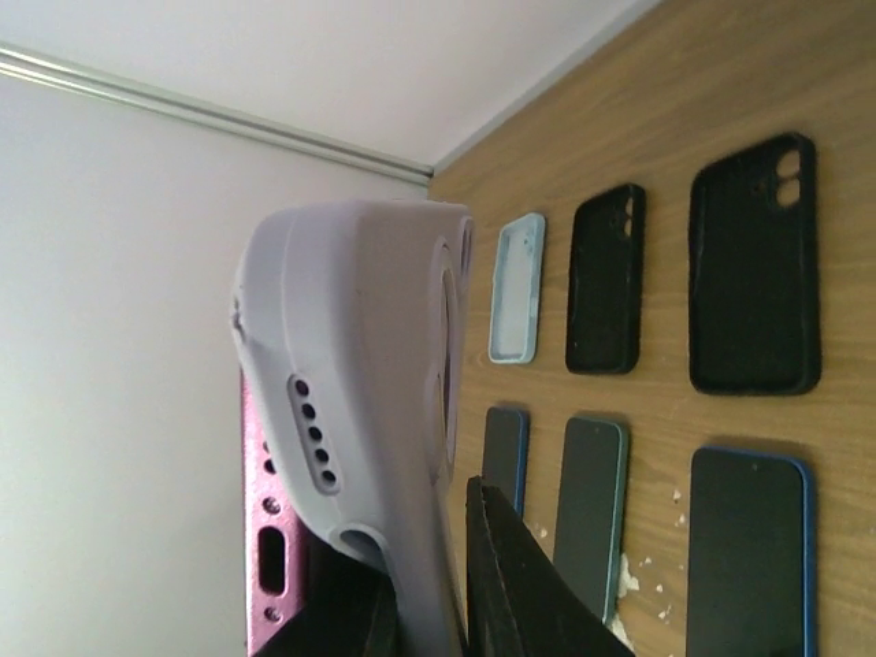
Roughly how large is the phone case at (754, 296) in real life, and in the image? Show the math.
Real size ≈ 15.1 cm
Edges: (754, 147), (754, 393)
Size in the image = 393 − 147 = 246 px
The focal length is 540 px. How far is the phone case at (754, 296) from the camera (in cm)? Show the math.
Distance from the camera = focal length × real size ÷ size in the image = 540 × 15.1 ÷ 246 = 33.1 cm
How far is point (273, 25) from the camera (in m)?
0.56
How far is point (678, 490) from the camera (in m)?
0.35
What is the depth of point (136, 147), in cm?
74.0
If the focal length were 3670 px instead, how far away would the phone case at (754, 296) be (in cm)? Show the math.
Distance from the camera = focal length × real size ÷ size in the image = 3670 × 15.1 ÷ 246 = 225.3 cm
